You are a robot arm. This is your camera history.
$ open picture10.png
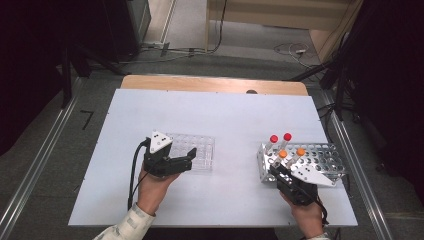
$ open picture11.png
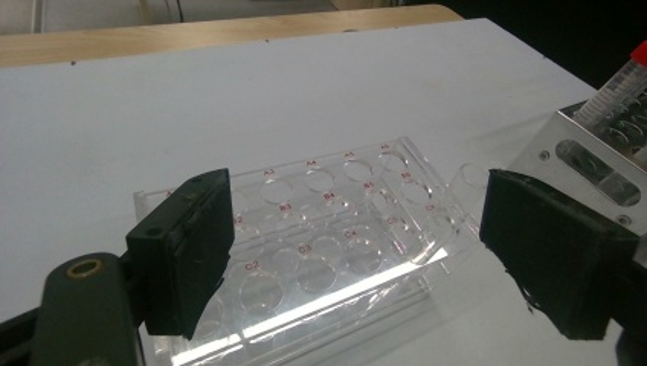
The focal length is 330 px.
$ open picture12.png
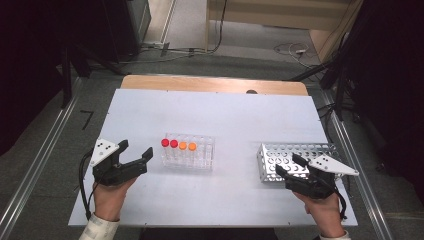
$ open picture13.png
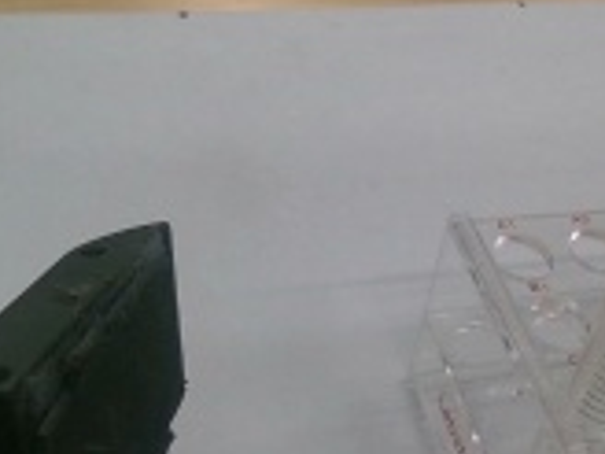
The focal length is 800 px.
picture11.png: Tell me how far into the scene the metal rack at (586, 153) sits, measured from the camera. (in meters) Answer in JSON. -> {"answer_m": 0.249}
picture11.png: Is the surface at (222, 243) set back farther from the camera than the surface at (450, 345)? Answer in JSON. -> {"answer": false}
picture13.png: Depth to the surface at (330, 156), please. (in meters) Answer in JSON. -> {"answer_m": 0.348}
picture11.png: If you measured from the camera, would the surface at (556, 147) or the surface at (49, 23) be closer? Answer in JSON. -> {"answer": "surface at (556, 147)"}
